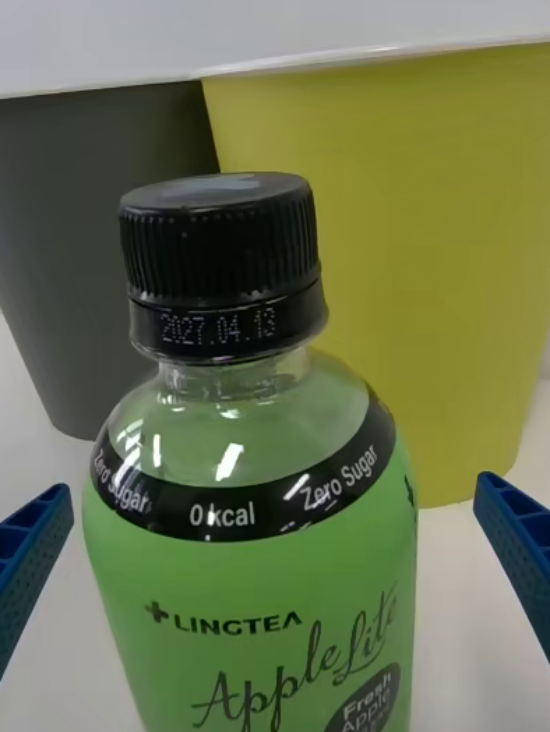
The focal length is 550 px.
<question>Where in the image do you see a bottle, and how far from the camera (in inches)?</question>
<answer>column 253, row 544, 4.1 in</answer>
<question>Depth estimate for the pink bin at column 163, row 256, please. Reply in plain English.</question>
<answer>I can't answer that: there isn't a pink bin in the photo.</answer>
